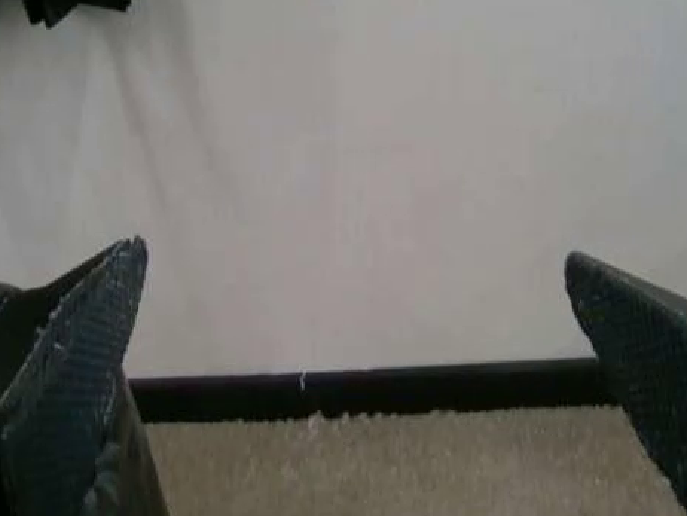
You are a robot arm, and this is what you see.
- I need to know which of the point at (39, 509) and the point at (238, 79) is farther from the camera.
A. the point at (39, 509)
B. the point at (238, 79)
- B. the point at (238, 79)
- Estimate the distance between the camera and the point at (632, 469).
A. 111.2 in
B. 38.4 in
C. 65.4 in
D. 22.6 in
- D. 22.6 in
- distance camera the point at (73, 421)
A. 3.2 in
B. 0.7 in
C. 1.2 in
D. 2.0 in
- A. 3.2 in
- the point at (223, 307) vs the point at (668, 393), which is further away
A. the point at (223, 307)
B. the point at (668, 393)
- A. the point at (223, 307)
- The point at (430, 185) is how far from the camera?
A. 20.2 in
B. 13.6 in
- A. 20.2 in
